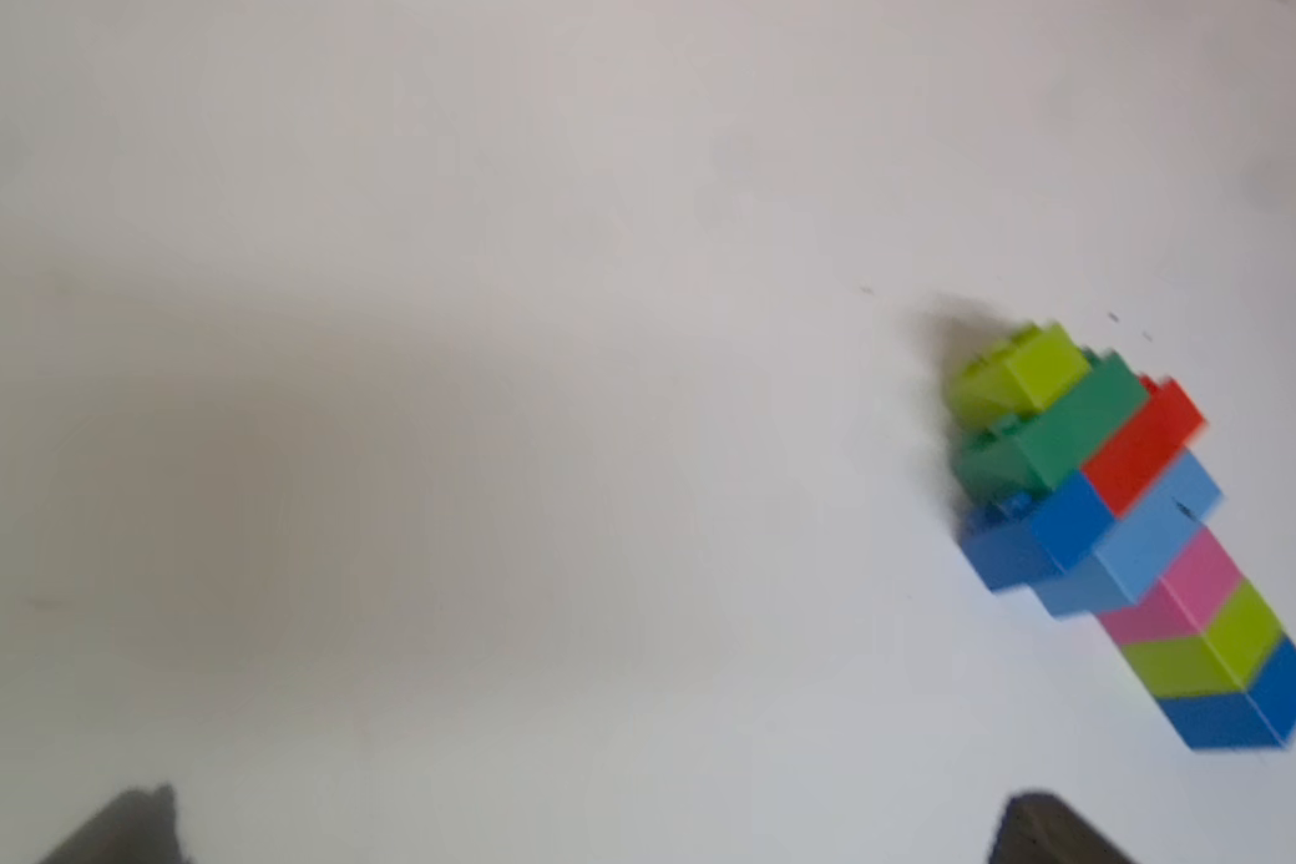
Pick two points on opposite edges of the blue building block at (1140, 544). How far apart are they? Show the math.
Physical size ≈ 6.8 cm
Edge pixels: (1062, 615), (1212, 480)
Size in the image = sqrt((1212 - 1062)^2 + (615 - 480)^2) = 202 px
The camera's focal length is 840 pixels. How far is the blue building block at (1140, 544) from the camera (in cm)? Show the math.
Distance from the camera = focal length * physical size / size in the image = 840 * 6.8 / 202 = 28.3 cm
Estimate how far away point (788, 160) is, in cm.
32.3
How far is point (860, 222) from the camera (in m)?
0.32
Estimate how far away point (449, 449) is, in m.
0.24
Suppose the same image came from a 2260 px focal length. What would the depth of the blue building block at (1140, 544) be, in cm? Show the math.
Distance from the camera = focal length * physical size / size in the image = 2260 * 6.8 / 202 = 76.1 cm
